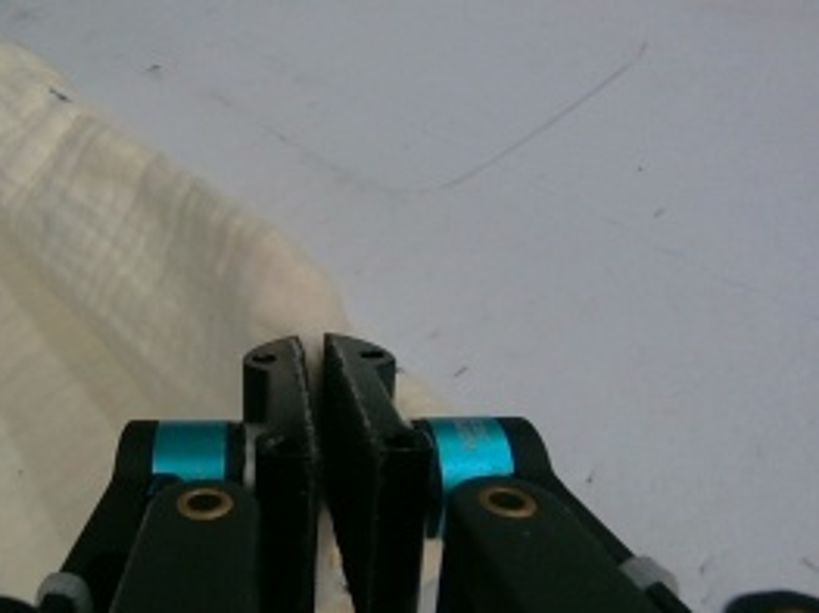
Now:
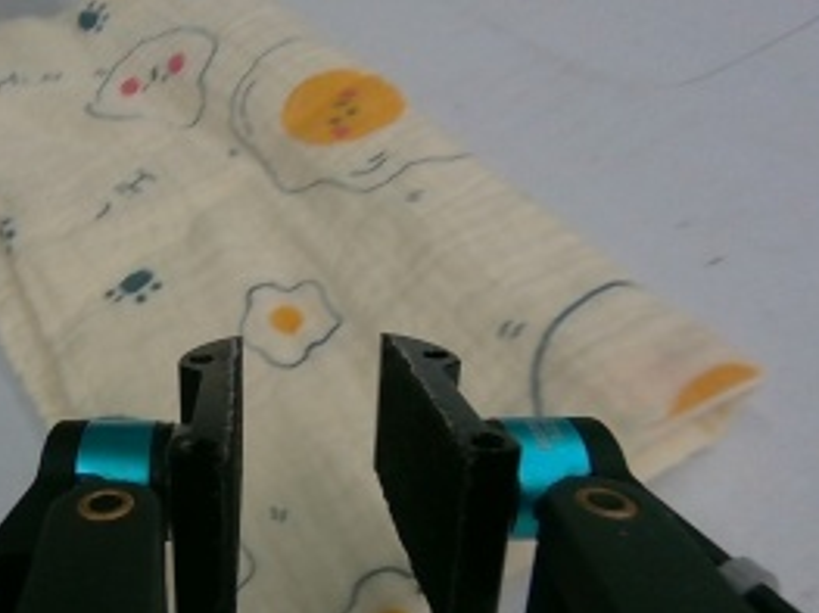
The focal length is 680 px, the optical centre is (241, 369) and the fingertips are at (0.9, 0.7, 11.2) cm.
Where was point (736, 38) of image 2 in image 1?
[490, 140]
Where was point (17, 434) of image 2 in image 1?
out of view
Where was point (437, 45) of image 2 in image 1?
[230, 159]
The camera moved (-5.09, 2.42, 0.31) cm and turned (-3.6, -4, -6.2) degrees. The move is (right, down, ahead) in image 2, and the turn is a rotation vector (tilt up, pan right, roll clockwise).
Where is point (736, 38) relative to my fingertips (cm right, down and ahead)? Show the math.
Match in image 1: (490, 140)
Lens distortion: small
With the camera's turn undone = (490, 140) rotated by (3.6, 4, 6.2) degrees = (579, 116)
Disparity in x = 579 − 736 = -157 px
Pixels from centre = 579 − 241 = 338 px
Depth = (focal length × move right − pixels from centre × move ahead) ÷ disparity = (680 × (-5.09) − 338 × 0.31) ÷ (-157) = (-3461.2 − 104.78) ÷ (-157) = -3565.98 ÷ (-157) = 22.7 cm
Right of the camera ≈ 16.7 cm
Down from the camera ≈ -11.2 cm
From the fingertips = (right, down, depth) − fingertips = (16.7, -11.2, 22.7) − (0.9, 0.7, 11.2) = (15.8, -11.9, 11.5) cm
Between the fingers? no
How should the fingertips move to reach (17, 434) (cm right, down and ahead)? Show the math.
Match in image 1: out of view, so can't triangulate
Depth ≈ 18.0 cm
Right of the camera = (x − centre x) × depth ÷ focal length = (17 − 241) × 18.0 ÷ 680 = -5.9 cm
Down from the camera = (y − centre y) × depth ÷ focal length = (434 − 369) × 18.0 ÷ 680 = 1.7 cm
From the fingertips = (right, down, depth) − fingertips = (-5.9, 1.7, 18.0) − (0.9, 0.7, 11.2) = (-6.8, 1.0, 6.8) cm
Between the fingers? no
